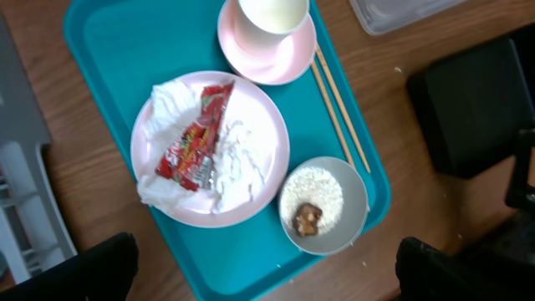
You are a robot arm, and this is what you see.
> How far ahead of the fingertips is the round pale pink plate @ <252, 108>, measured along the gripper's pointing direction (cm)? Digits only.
26.5
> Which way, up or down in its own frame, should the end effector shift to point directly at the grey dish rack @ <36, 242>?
down
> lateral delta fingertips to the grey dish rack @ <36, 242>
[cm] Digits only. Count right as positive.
-20.3
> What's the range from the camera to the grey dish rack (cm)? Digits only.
23.7
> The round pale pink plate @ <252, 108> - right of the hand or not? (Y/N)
N
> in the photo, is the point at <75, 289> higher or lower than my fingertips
lower
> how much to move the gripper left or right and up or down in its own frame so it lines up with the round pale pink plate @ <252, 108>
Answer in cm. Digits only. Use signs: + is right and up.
-2.0, -3.1
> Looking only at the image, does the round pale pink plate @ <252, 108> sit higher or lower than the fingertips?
higher
